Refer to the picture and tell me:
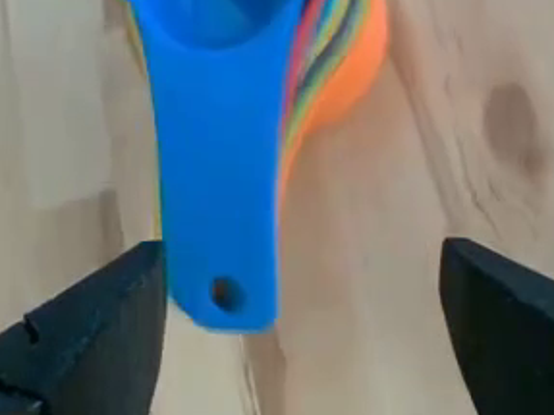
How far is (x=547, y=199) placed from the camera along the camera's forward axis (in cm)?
21.2

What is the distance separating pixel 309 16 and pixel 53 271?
167mm

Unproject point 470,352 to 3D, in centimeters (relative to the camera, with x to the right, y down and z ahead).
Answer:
(2.9, 2.2, 9.7)

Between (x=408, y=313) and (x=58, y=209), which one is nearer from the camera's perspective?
(x=408, y=313)

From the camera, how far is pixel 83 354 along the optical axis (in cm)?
6.8

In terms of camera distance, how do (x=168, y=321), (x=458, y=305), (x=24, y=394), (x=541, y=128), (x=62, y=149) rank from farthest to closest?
(x=62, y=149), (x=168, y=321), (x=541, y=128), (x=458, y=305), (x=24, y=394)

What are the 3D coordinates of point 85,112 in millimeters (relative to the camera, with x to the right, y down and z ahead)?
(-84, -42, 271)

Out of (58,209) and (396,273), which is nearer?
(396,273)

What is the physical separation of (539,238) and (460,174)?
1.29 inches

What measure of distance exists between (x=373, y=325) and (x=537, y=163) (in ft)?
0.259

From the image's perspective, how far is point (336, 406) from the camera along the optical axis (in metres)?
0.229

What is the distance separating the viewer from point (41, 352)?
67 millimetres

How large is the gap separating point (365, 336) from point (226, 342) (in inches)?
2.10

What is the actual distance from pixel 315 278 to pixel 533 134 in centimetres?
9.1

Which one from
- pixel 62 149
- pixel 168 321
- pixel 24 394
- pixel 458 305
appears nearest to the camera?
pixel 24 394

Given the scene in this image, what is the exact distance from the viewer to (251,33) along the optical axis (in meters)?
0.172

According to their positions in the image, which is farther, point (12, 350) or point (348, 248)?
point (348, 248)

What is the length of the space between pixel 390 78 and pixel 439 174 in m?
0.040

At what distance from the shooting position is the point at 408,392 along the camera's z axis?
22.1 centimetres

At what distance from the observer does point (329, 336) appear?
23.1 cm

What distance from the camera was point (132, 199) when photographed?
0.854ft

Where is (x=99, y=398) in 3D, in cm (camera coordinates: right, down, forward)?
(-2.1, 2.2, 7.3)

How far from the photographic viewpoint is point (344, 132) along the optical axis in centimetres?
23.4
